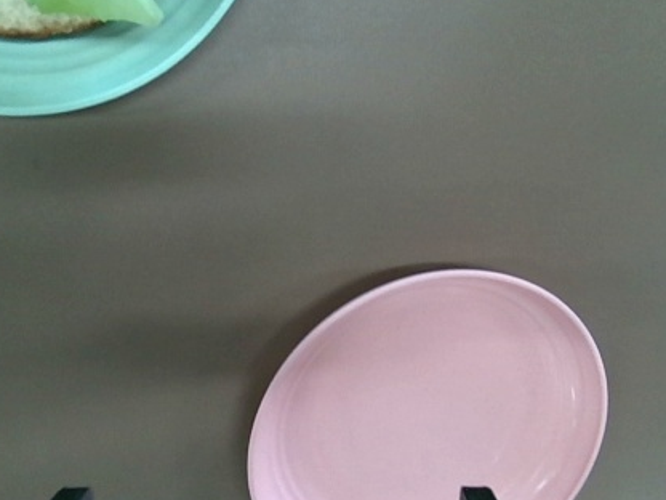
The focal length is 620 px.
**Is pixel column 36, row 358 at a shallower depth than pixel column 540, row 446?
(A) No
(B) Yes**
(B)

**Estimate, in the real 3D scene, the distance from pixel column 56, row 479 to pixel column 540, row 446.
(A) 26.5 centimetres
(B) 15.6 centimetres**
(A)

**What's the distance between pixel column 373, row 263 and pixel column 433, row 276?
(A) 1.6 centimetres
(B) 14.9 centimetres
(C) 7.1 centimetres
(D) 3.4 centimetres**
(D)

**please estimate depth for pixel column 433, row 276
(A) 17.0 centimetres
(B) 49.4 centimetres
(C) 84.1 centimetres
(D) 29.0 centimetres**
(D)

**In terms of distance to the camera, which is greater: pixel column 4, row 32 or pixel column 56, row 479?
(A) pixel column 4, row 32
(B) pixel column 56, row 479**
(B)

